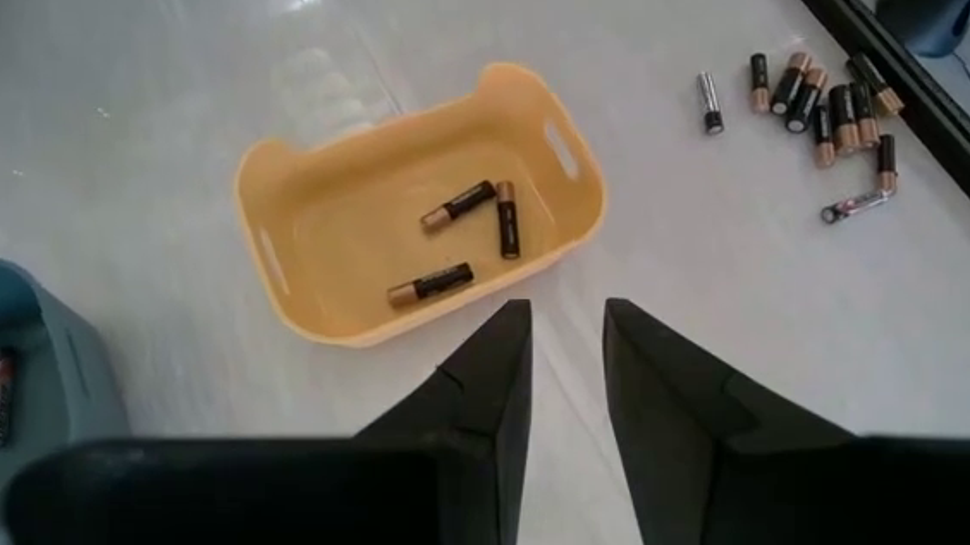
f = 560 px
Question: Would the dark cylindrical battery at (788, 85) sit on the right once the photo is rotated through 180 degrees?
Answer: No.

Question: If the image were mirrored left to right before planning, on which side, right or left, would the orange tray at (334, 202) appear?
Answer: Right.

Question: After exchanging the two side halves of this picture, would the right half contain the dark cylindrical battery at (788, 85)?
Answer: No.

